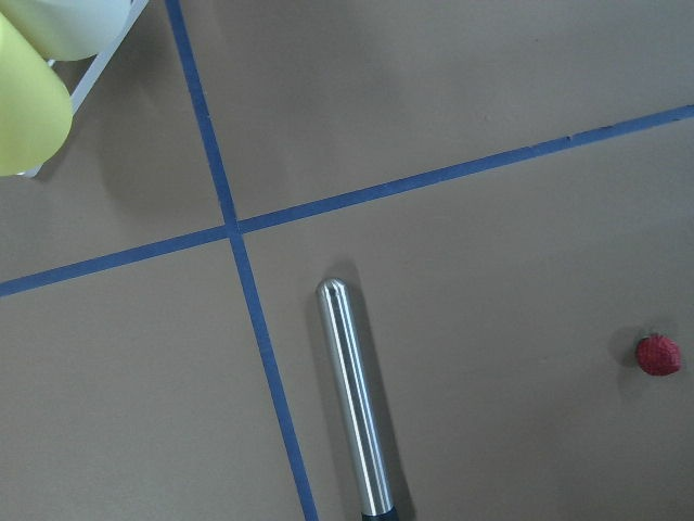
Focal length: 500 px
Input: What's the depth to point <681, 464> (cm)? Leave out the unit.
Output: 40.1
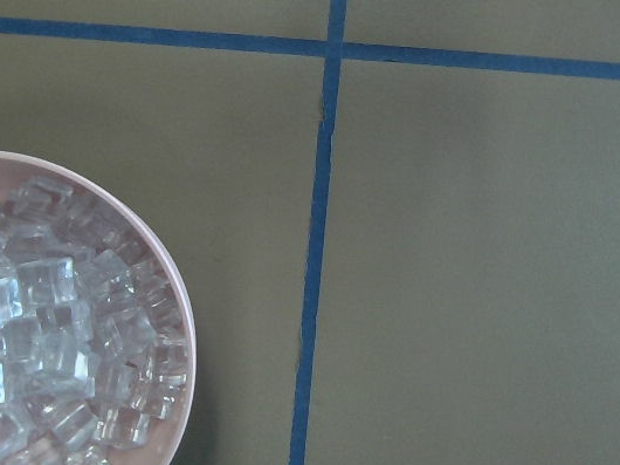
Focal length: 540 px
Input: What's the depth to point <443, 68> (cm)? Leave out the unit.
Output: 34.2
